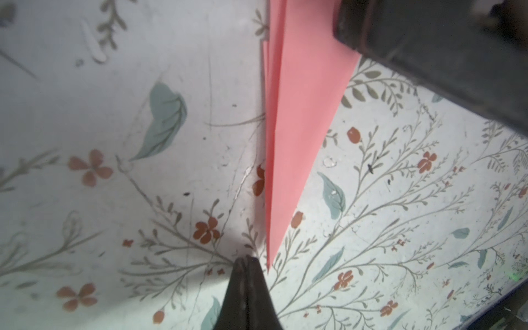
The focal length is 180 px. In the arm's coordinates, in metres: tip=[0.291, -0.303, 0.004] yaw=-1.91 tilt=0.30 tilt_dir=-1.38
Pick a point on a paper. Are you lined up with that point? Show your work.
Paper: at (312, 64)
Going straight down, the gripper lands at: (245, 264)
Offset right in the image ≈ 0.028 m
Offset up in the image ≈ 0.090 m
Image right, in the arm's axes = (cos(yaw), sin(yaw)) = (cos(-1.91), sin(-1.91)) = (-0.333, -0.943)
Image up, in the arm's axes = (-sin(yaw), cos(yaw)) = (0.943, -0.333)
Move = offset right × image right + offset up × image up = 0.028 × (-0.333, -0.943) + 0.090 × (0.943, -0.333) = (0.076, -0.056) m
New position = tip + move = (0.291, -0.303) + (0.076, -0.056) = (0.367, -0.359) m
Distance to move = √(0.076² + (-0.056)²) = 0.094 m
Lined up (within 0.02 m)? 0.094 ≥ 0.02, so no
